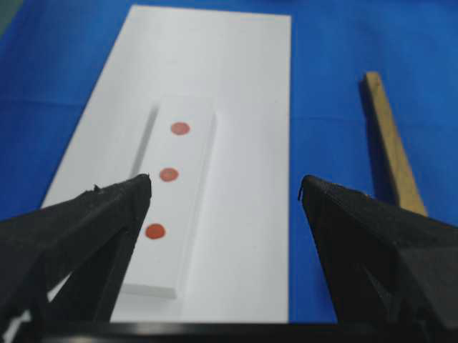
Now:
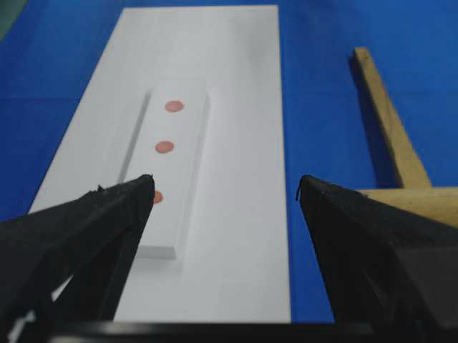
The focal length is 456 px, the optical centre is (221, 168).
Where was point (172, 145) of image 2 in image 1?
[177, 173]
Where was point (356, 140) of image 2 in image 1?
[361, 177]
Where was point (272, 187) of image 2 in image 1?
[274, 225]
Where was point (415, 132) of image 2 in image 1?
[420, 173]
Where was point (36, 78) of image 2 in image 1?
[39, 80]
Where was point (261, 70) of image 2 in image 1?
[270, 89]
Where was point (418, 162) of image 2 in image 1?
[422, 211]
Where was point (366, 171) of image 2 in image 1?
hidden
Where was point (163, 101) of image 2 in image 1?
[169, 121]
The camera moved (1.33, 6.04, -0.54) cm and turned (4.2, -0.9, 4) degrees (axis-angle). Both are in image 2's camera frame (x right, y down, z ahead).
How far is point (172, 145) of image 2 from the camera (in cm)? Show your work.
Match in image 1: (177, 173)
Lens distortion: small
With the camera's turn undone = (177, 173) rotated by (-4.2, 0.9, -4) degrees = (186, 209)
Shift in y = 209 − 145 = 64 px
Pixels from centre = 209 − 168 = 41 px
Depth = (focal length × move down − pixels from centre × move ahead) / shift = (456 × 6.04 − 41 × (-0.54)) / 64 = (2754.24 − (-22.14)) / 64 = 2776.38 / 64 = 43.4 cm
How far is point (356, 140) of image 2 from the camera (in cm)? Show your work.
Match in image 1: (361, 177)
Lens distortion: small
With the camera's turn undone = (361, 177) rotated by (-4.2, 0.9, -4) degrees = (371, 201)
Shift in y = 201 − 140 = 61 px
Pixels from centre = 201 − 168 = 33 px
Depth = (focal length × move down − pixels from centre × move ahead) / shift = (456 × 6.04 − 33 × (-0.54)) / 61 = (2754.24 − (-17.82)) / 61 = 2772.06 / 61 = 45.4 cm
